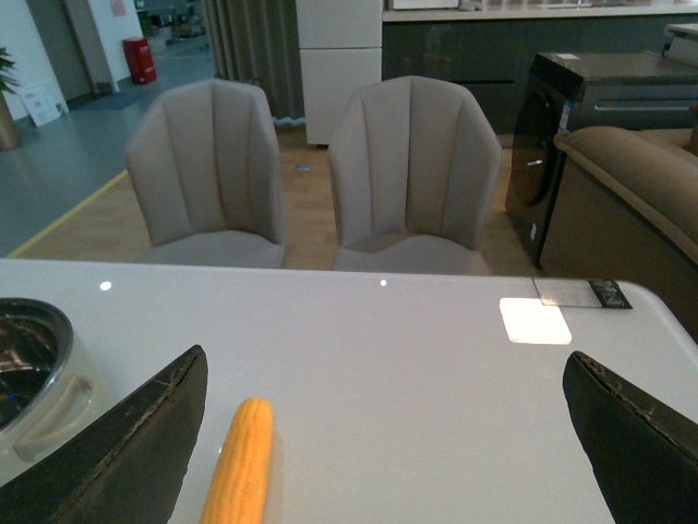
Please determine whether the cob is within 33 inches of the gripper's fingertips in straight-line distance. True or false?
Answer:
true
In this photo, is the gripper on the right or the left side of the pot at (55, 390)?
Answer:
right
Would a 17 inches advance along the gripper axis leave the fingertips short of the level of the pot at (55, 390)? True or false?
Answer:
false
